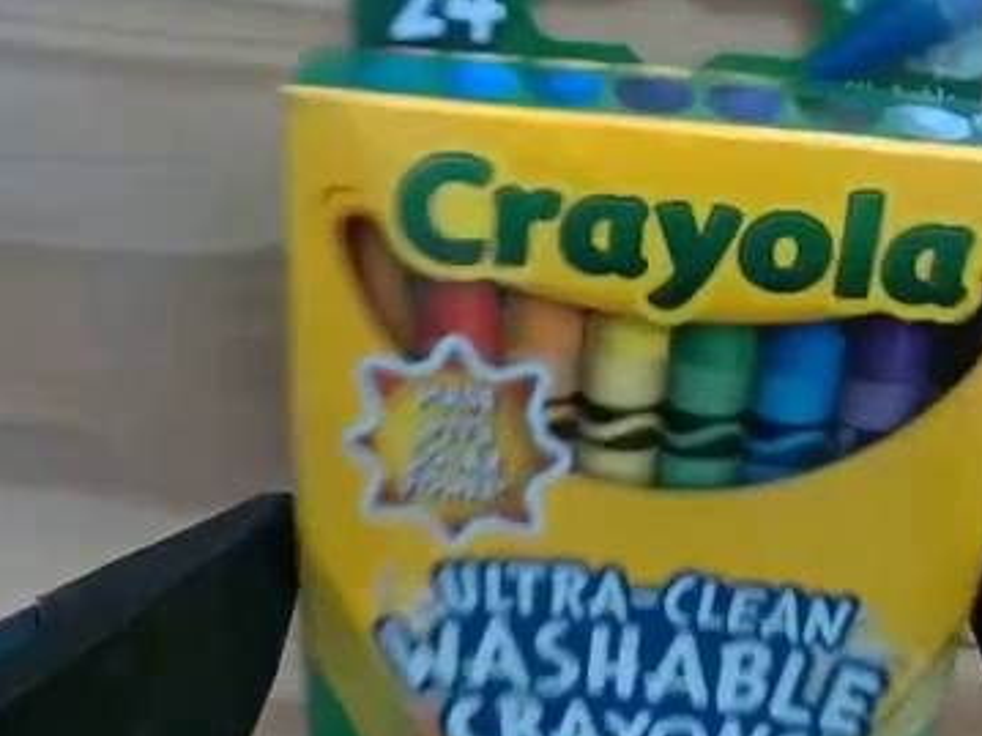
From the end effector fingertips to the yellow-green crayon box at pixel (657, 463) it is 26 mm.
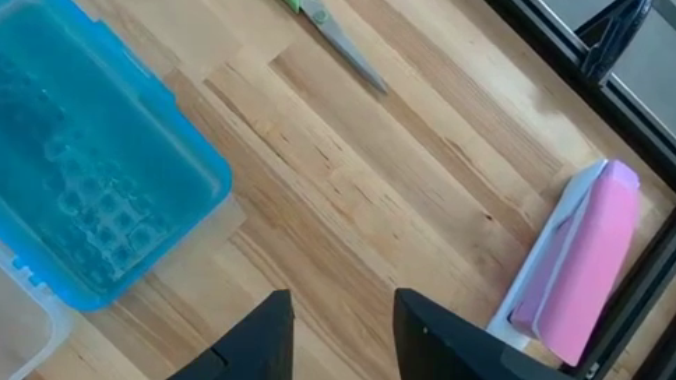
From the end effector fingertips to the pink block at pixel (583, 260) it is 270 mm.
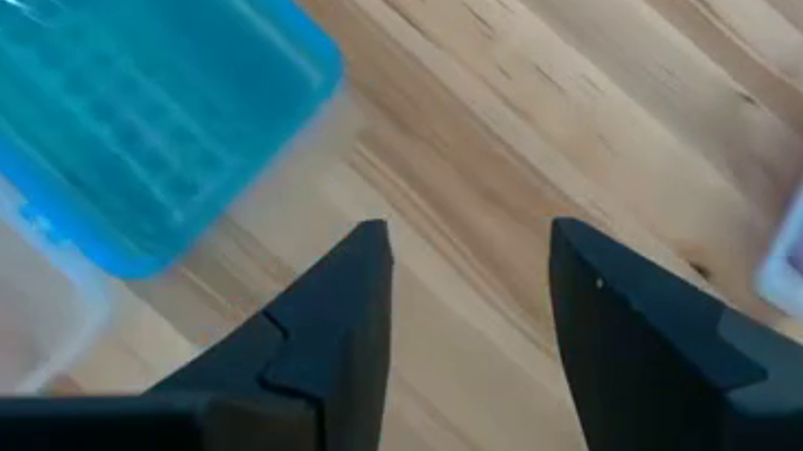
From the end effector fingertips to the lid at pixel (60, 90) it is 280 mm.
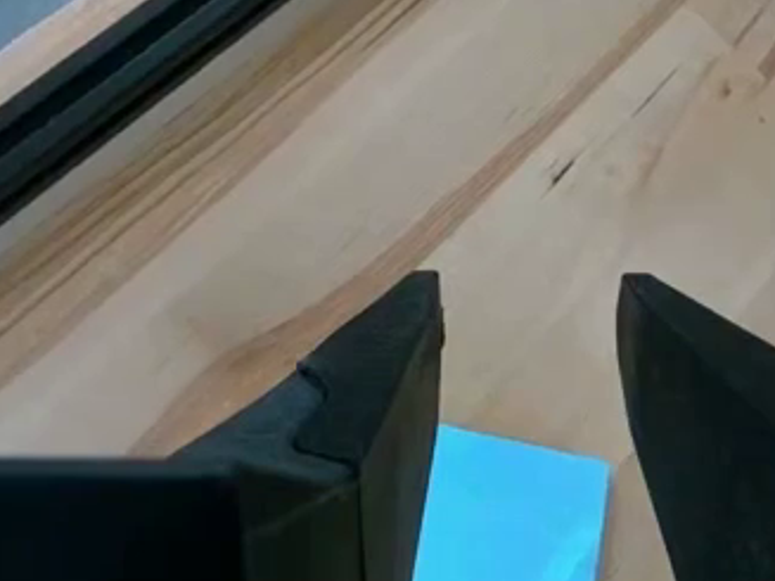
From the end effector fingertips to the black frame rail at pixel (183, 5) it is 185 mm.
